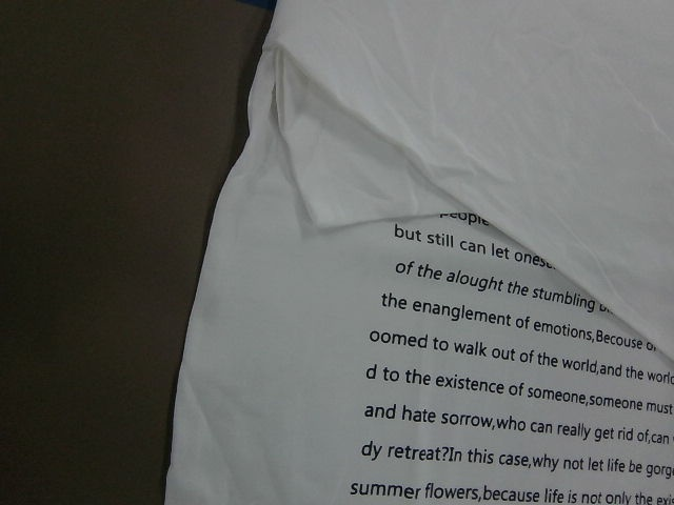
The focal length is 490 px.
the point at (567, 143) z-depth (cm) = 36.1
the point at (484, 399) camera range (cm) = 32.1
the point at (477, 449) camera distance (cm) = 31.6
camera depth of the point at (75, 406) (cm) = 24.7
